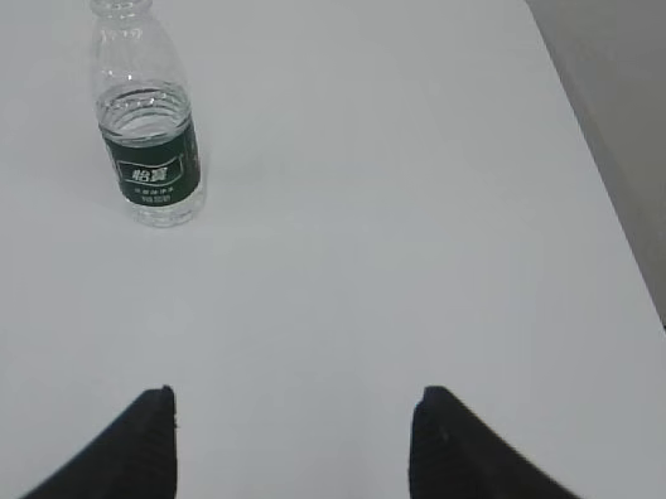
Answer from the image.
the bottle near [138, 76] lateral position vs fingertips = Left 0.08 meters
the bottle near [138, 76] along-axis offset from fingertips = 0.28 meters
